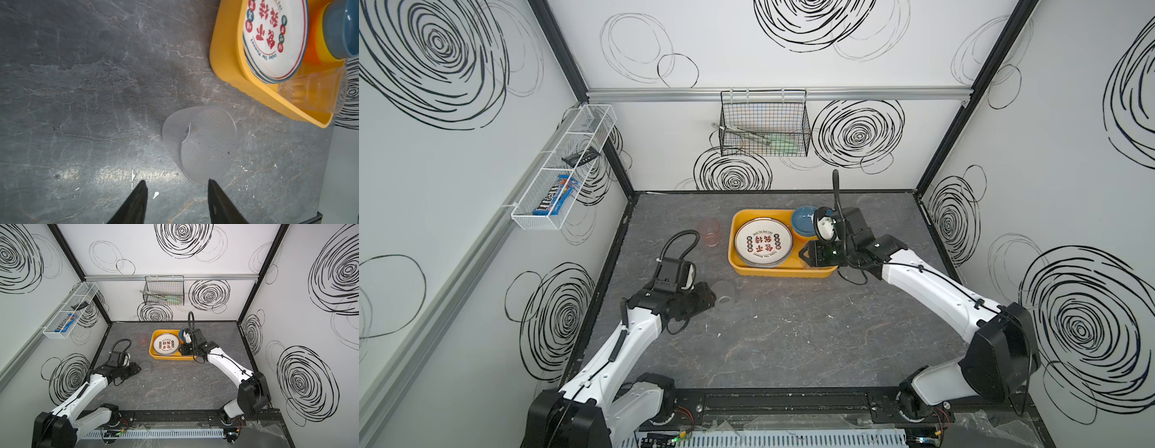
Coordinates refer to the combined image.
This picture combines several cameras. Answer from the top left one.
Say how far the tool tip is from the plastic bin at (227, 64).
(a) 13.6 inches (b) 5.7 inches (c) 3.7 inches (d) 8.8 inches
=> (b) 5.7 inches
